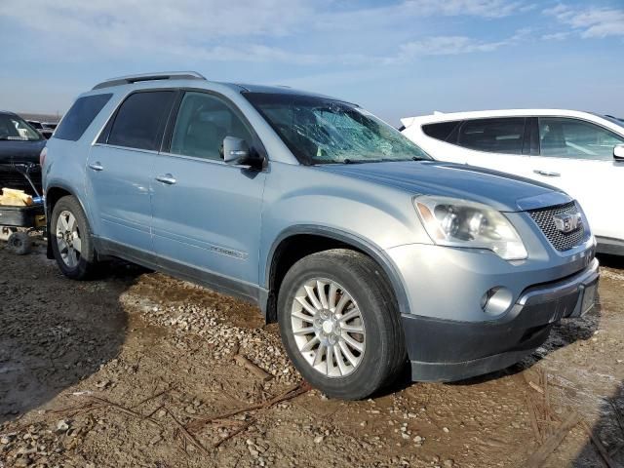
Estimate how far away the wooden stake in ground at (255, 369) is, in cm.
333.8
